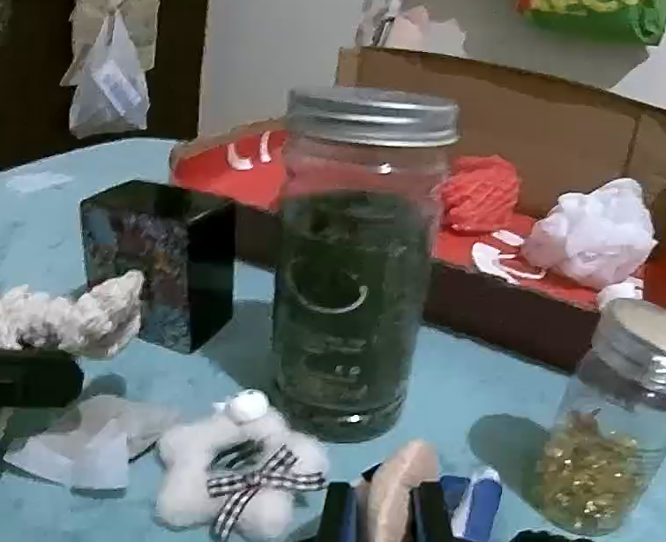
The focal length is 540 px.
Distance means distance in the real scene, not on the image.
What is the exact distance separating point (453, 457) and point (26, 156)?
4.401ft

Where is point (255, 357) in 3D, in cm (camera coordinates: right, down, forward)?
(-3.7, 4.0, 25.1)

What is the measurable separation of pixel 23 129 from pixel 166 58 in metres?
0.517

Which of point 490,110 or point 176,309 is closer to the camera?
point 176,309

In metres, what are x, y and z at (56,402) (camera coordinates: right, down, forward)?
(-0.092, 0.039, 0.157)

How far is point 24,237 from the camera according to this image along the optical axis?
1.200 ft

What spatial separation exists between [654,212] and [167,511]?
0.459m

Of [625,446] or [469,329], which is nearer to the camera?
[625,446]

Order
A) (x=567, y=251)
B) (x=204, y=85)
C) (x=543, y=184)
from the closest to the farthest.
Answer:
(x=567, y=251)
(x=543, y=184)
(x=204, y=85)

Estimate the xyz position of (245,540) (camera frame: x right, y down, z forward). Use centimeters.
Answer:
(-2.9, 8.4, 15.4)

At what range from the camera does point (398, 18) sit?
48.22 inches

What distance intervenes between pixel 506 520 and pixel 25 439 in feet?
0.588

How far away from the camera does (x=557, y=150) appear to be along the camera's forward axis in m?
0.462

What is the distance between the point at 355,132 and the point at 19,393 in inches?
5.02

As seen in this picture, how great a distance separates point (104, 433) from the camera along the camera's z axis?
16.4cm

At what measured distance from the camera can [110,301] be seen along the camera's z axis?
0.540 ft

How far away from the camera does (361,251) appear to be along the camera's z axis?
17.2 cm

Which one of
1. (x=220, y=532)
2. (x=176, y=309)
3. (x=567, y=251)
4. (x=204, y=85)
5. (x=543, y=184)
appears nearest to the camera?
(x=220, y=532)

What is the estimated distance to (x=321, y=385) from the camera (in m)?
0.193

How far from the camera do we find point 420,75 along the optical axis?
0.506 meters

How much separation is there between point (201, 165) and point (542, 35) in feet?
3.526

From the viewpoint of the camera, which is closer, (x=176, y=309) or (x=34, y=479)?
(x=34, y=479)

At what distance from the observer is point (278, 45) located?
1506 millimetres
